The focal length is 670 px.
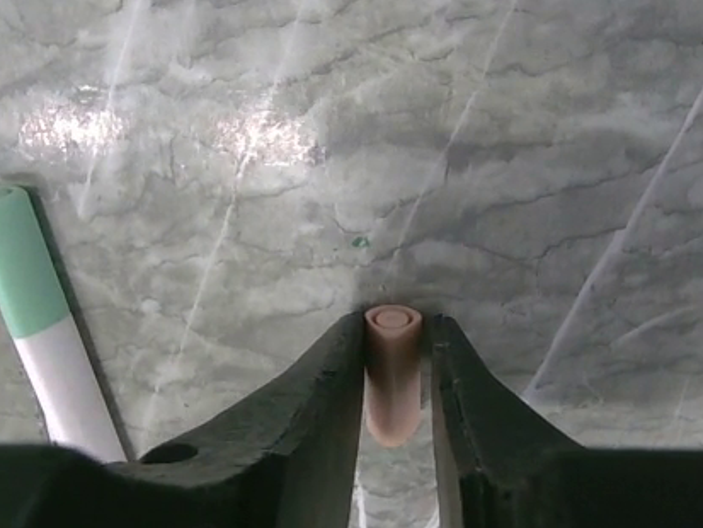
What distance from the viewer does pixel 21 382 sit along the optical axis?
17.3 cm

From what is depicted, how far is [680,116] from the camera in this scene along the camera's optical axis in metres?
0.120

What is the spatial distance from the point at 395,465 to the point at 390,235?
0.064 metres

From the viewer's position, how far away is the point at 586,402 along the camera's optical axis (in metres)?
0.153

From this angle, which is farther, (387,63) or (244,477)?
(387,63)

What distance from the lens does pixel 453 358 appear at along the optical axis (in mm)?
115

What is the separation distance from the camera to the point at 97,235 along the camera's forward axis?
150mm

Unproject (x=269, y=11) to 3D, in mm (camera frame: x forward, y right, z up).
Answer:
(123, -15, 46)

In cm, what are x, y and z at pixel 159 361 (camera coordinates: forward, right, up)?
(16.4, -4.5, -2.3)

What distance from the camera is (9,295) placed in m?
0.148

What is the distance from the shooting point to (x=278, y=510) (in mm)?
74

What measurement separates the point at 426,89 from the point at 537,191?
30 millimetres

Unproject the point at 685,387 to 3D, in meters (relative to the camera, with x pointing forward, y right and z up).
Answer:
(0.148, 0.077, -0.029)

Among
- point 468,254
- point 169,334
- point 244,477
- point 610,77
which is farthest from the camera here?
point 169,334

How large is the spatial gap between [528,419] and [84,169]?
104mm

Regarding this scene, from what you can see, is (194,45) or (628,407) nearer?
(194,45)

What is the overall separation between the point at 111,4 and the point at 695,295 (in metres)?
0.130

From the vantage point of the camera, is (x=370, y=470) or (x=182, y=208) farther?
(x=370, y=470)

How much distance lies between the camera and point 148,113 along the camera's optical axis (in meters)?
0.135

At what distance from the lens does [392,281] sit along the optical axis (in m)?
0.145

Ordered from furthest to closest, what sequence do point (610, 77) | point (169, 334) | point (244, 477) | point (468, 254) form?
point (169, 334) > point (468, 254) > point (610, 77) > point (244, 477)

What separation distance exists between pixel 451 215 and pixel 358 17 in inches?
1.67
